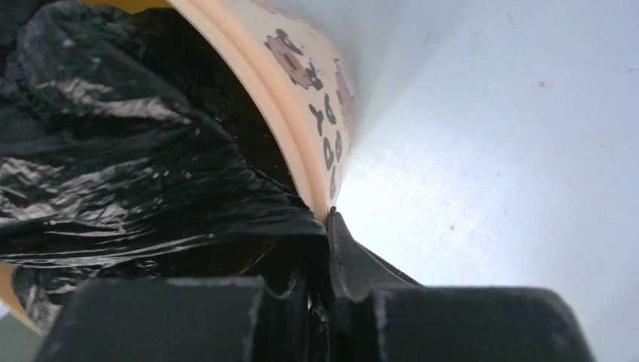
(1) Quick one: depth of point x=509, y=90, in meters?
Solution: Approximately 0.288 m
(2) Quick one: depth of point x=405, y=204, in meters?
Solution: Approximately 0.365 m
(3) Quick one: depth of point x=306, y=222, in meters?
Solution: Approximately 0.115 m
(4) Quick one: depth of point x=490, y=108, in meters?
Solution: Approximately 0.298 m
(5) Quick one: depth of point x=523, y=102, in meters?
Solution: Approximately 0.287 m
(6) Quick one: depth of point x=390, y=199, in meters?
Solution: Approximately 0.370 m
